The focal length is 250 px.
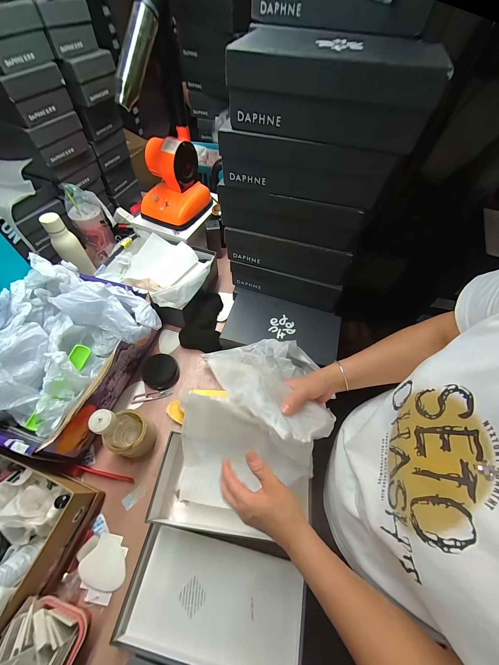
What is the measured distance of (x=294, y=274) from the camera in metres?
0.626

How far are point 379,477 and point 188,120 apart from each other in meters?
1.549

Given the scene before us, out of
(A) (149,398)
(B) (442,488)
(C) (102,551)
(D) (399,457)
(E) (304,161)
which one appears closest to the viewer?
(B) (442,488)

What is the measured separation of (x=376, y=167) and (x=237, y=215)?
0.275m

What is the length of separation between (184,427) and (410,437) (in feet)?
1.297

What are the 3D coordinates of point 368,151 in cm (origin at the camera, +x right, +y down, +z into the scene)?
(18.6, -28.3, 38.8)

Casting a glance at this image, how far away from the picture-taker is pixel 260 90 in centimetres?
36.9

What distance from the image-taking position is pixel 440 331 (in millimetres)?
382

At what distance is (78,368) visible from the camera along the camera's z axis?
51.9 centimetres

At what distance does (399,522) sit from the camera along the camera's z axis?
0.786 feet

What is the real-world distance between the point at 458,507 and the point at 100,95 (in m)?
1.148

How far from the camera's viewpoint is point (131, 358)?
637 millimetres

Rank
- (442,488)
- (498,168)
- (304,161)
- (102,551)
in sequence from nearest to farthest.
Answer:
(442,488) < (304,161) < (102,551) < (498,168)

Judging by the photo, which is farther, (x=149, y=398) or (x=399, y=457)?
(x=149, y=398)

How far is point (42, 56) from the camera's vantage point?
0.594 m

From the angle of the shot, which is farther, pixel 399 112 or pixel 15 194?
pixel 15 194

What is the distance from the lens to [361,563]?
1.143 ft

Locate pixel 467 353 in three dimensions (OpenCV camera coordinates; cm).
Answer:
(21.1, 2.0, 24.0)

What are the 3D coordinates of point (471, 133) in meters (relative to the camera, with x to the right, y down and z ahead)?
(0.625, -0.560, 0.698)

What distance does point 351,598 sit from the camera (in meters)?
0.270

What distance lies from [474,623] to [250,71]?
620 millimetres

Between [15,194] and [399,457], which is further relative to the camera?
[15,194]

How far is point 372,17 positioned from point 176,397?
784 millimetres
